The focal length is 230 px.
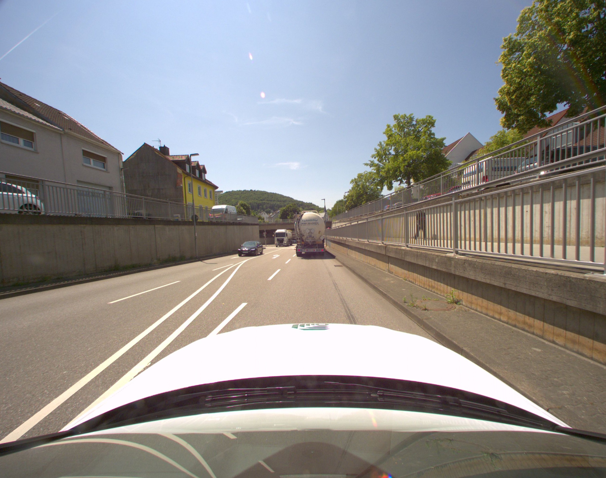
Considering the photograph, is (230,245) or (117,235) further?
(230,245)

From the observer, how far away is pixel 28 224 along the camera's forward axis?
7708mm

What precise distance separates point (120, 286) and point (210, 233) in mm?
14504

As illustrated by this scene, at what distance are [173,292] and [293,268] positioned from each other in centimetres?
602

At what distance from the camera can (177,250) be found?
16.3 m

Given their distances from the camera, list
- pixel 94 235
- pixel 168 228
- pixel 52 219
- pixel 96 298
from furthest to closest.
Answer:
pixel 168 228
pixel 94 235
pixel 52 219
pixel 96 298

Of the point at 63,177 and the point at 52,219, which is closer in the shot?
the point at 52,219

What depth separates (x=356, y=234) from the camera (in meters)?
14.8

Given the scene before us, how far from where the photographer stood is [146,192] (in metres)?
31.8

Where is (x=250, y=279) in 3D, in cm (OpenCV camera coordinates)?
(-219, 161, 880)

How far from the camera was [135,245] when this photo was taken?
12511 mm

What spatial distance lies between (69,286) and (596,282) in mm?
12642

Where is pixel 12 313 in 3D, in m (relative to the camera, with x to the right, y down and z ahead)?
(-6.53, 1.66, 5.02)

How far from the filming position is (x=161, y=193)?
31.8 metres

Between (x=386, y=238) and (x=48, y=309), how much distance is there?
1006 cm

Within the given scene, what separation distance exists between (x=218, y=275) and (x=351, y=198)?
30889mm

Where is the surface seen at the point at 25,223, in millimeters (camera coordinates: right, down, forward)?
(-9443, -486, 7593)

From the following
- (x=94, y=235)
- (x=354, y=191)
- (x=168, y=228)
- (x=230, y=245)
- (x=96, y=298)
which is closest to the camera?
(x=96, y=298)

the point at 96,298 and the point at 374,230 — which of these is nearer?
the point at 96,298

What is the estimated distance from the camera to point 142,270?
11531 mm

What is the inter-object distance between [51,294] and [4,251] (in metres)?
2.27

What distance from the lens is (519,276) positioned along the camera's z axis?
3108 mm

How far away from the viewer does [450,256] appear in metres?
4.63
